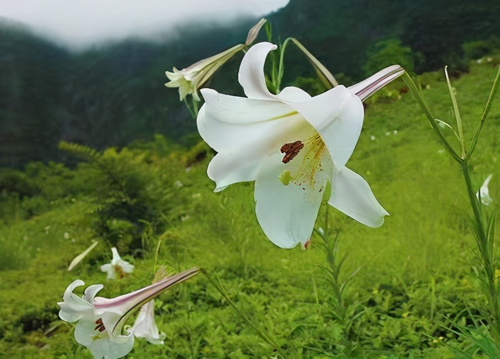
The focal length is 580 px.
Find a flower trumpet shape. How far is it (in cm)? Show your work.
Location: (290, 149)
Edges: (203, 89), (378, 225)
Size in pixels = √((378 - 203)² + (225 - 89)²) = 222 px
Actual size ≈ 12.8 cm
Distance = focal length · actual size / size in pixels = 580 · 12.8 / 222 = 33.4 cm
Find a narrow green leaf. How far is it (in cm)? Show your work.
Location: (456, 113)
Edges: (445, 66), (464, 157)
Size in pixels = √((464 - 445)² + (157 - 66)²) = 93 px
Actual size ≈ 6.1 cm
Distance = focal length · actual size / size in pixels = 580 · 6.1 / 93 = 38.0 cm
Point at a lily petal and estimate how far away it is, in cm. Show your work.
Location: (248, 123)
Edges: (196, 119), (311, 128)
Size in pixels = √((311 - 196)² + (128 - 119)²) = 115 px
Actual size ≈ 6.6 cm
Distance = focal length · actual size / size in pixels = 580 · 6.6 / 115 = 33.3 cm
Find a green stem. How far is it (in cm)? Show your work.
Location: (430, 116)
Edges: (404, 72), (459, 162)
Size in pixels = √((459 - 404)² + (162 - 72)²) = 105 px
Actual size ≈ 6.5 cm
Distance = focal length · actual size / size in pixels = 580 · 6.5 / 105 = 35.9 cm
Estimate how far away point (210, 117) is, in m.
0.326
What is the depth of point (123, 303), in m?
0.406
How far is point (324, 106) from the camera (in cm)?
28.8
